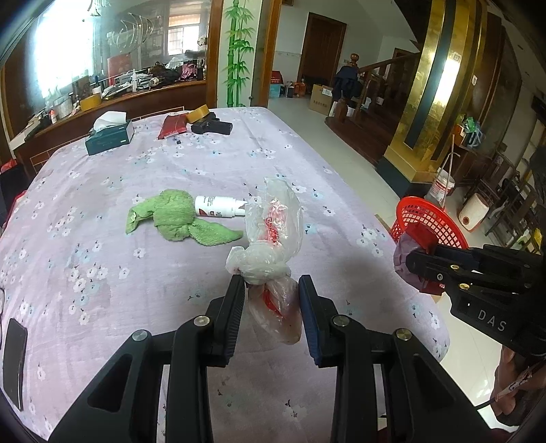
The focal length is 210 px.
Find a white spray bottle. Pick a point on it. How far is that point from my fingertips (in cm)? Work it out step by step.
Where the fingertips would meet: pixel (271, 281), depth ~ 13.1 cm
White spray bottle: pixel (218, 206), depth ~ 29.7 cm
Ahead = object depth - fingertip depth = 29.7 - 13.1 = 16.6 cm
Right of the fingertips ~ -7.7 cm
Down from the fingertips ~ -6.4 cm
Distance = sqrt(ahead**2 + right**2 + down**2) = sqrt(16.6**2 + (-7.7)**2 + (-6.4)**2) = 19.4 cm
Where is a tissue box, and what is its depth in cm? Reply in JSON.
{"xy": [109, 135], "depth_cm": 41.2}
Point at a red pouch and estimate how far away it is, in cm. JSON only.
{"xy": [172, 124], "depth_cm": 51.6}
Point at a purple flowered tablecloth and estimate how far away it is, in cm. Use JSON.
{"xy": [102, 190], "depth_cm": 32.9}
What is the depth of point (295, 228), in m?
0.13
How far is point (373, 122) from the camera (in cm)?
243.0
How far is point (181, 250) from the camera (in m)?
0.27
